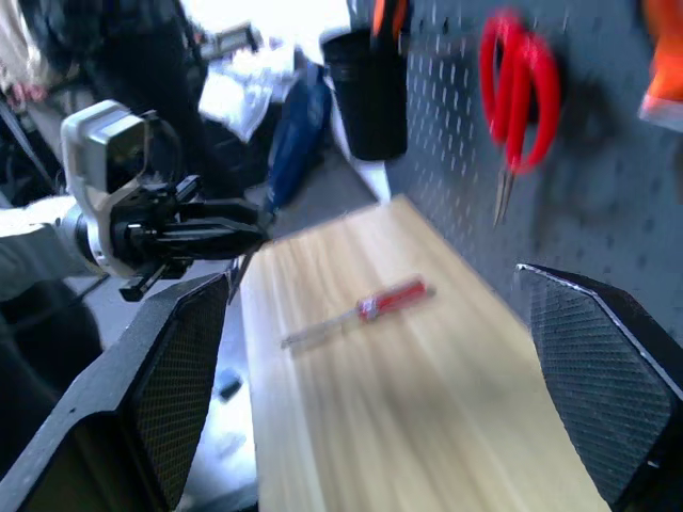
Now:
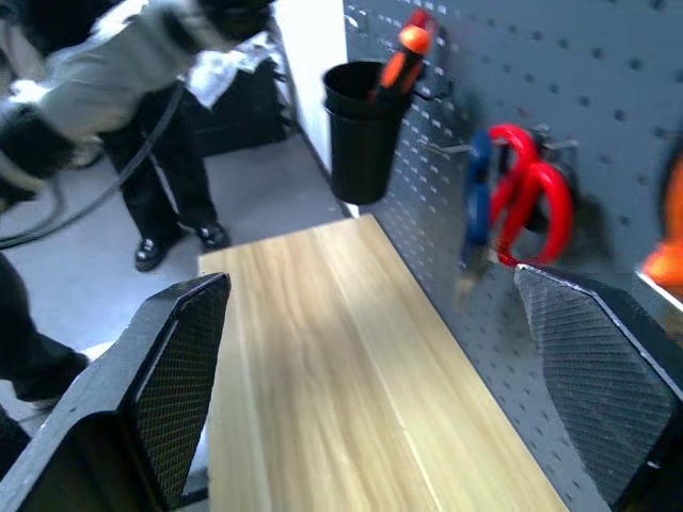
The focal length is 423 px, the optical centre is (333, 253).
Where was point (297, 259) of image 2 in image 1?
[332, 247]
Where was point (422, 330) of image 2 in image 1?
[462, 292]
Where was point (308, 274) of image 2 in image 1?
[344, 258]
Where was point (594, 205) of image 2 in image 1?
[595, 83]
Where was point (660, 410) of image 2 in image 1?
on the gripper
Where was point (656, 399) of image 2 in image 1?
on the gripper
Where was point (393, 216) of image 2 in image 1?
[421, 186]
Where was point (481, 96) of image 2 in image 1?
[472, 18]
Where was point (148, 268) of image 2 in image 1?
hidden
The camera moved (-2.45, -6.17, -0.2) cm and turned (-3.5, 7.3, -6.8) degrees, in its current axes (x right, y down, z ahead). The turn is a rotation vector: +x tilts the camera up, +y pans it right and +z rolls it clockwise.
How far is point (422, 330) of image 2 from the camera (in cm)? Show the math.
Match in image 1: (462, 292)
Lens distortion: small
Without the rotation = (462, 292) rotated by (3.5, -7.3, 6.8) degrees = (401, 277)
Disparity in y = 277 - 330 = -53 px
Pixels from centre = 277 - 253 = 24 px
Depth = (focal length · move down - pixels from centre · move ahead) / disparity = (423 · (-6.17) - 24 · (-0.2)) / (-53) = (-2609.91 - (-4.8)) / (-53) = -2605.11 / (-53) = 49.2 cm
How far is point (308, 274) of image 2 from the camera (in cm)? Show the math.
Match in image 1: (344, 258)
Lens distortion: small
Without the rotation = (344, 258) rotated by (3.5, -7.3, 6.8) degrees = (291, 230)
Disparity in y = 230 - 274 = -44 px
Pixels from centre = 230 - 253 = -23 px
Depth = (focal length · move down - pixels from centre · move ahead) / disparity = (423 · (-6.17) - (-23) · (-0.2)) / (-44) = (-2609.91 - 4.6) / (-44) = -2614.51 / (-44) = 59.4 cm
